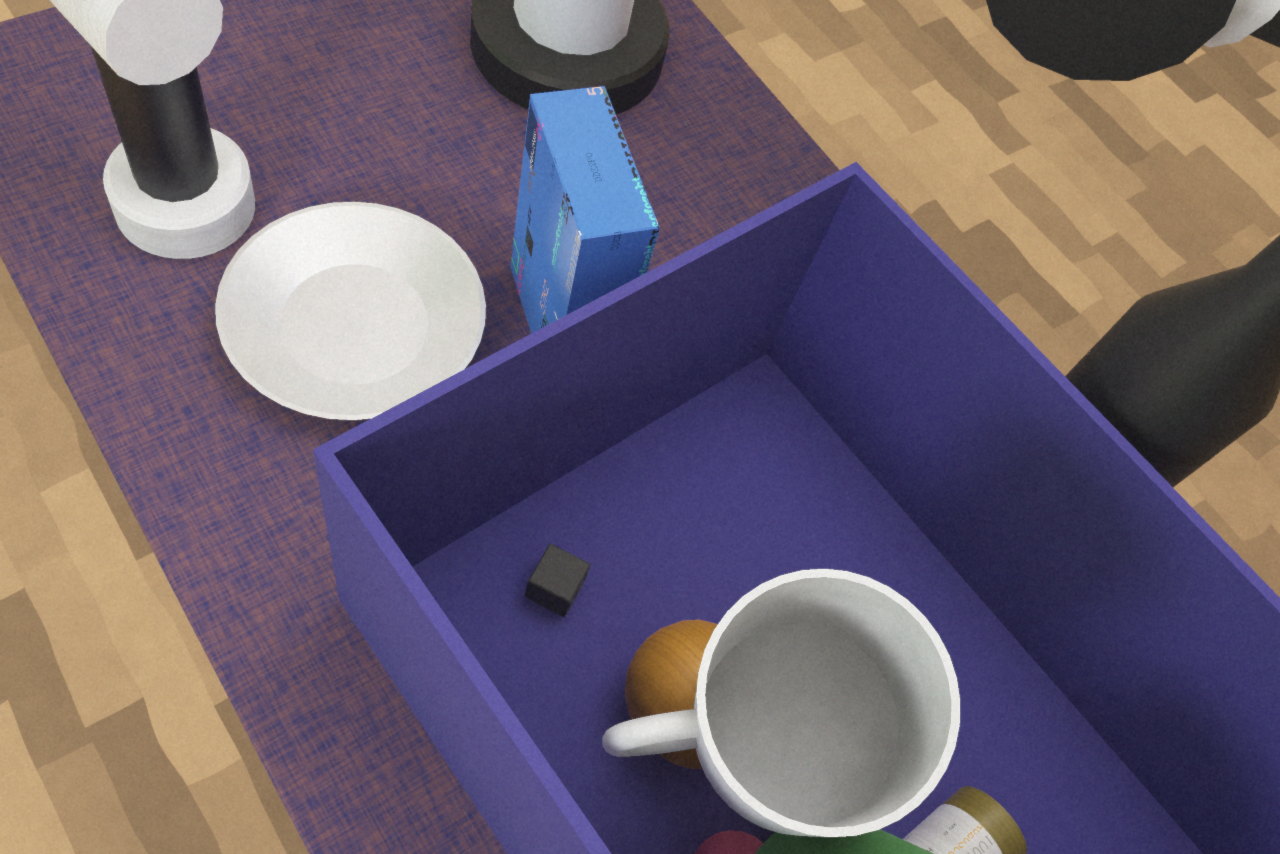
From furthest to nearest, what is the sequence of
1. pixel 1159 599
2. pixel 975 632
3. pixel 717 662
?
1. pixel 975 632
2. pixel 1159 599
3. pixel 717 662

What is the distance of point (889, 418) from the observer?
637 mm

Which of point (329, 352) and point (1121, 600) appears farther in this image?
point (329, 352)

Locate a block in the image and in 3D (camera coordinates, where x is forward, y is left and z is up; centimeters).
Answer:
(557, 580), at (58.7, 4.2, -7.9)

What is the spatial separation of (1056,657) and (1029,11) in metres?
0.334

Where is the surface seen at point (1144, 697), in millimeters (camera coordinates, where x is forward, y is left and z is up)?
(578, -255, -137)

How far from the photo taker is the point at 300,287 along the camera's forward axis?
672mm

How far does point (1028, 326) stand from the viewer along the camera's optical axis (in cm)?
169.9

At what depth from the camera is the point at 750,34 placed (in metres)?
1.901

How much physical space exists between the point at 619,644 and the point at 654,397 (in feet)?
0.449

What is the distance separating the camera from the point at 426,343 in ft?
2.190

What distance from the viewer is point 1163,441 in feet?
1.703

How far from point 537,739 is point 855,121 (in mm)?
1485

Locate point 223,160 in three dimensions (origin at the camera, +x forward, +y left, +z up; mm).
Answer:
(669, 244, 156)

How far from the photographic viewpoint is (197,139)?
0.622 m

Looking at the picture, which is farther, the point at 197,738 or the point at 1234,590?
the point at 197,738

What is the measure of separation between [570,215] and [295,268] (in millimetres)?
208

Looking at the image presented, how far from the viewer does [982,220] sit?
178.6cm

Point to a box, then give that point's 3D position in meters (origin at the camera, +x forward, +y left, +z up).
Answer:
(577, 207), at (0.550, 0.030, 0.106)
